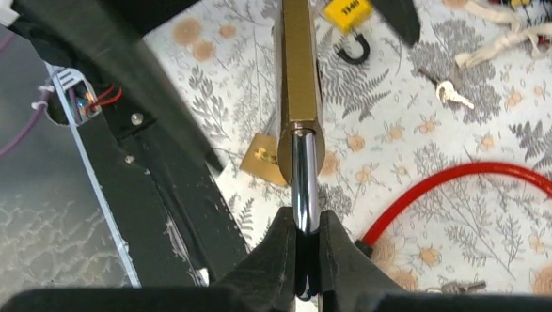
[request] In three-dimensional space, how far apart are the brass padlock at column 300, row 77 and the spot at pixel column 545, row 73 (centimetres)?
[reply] roughly 39.9 cm
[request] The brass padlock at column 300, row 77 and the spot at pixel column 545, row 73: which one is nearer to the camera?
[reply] Closer: the brass padlock at column 300, row 77
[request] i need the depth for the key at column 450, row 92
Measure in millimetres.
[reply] 425 mm or so.
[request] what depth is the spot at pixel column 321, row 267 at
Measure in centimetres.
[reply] The camera is 9.1 cm from the spot at pixel column 321, row 267.
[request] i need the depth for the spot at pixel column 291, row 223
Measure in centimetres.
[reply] Looks like 12.2 cm.
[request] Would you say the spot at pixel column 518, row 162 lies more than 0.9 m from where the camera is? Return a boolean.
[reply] false
